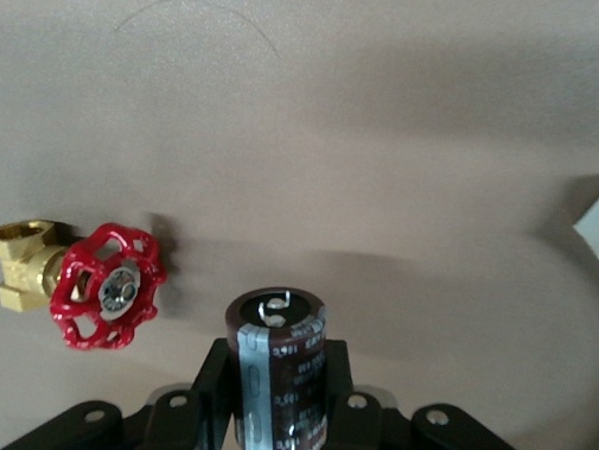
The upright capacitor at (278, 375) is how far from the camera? 5.1 inches.
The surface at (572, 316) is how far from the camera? 7.2 inches.
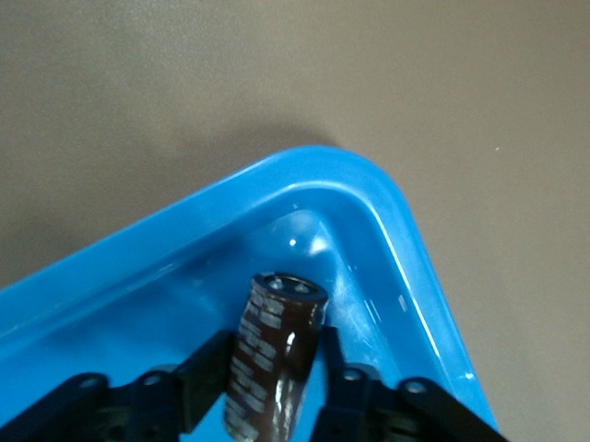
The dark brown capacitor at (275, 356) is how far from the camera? 4.8 inches.
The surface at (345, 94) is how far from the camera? 5.6 inches.
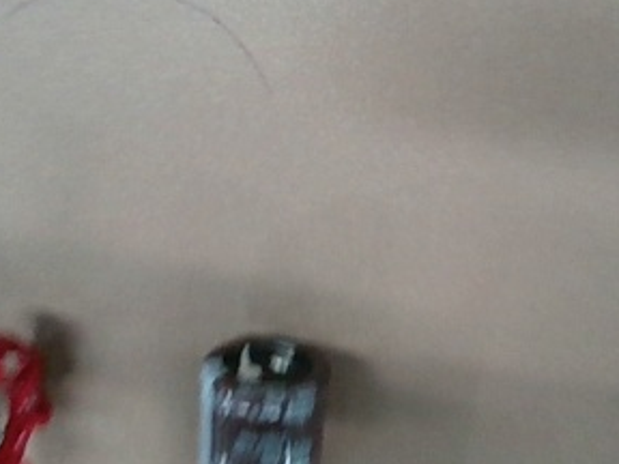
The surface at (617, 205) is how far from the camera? 7.2 inches.
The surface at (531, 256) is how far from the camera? 7.5 inches.
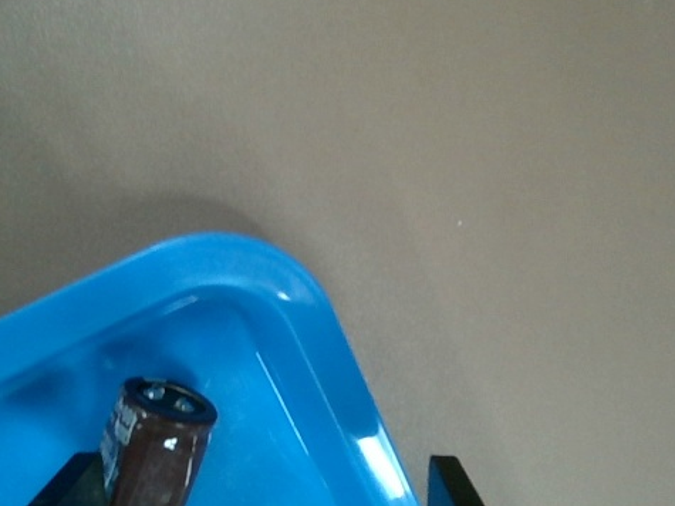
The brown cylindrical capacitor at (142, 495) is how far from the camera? 5.7 inches.
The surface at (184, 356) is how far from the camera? 6.7 inches.
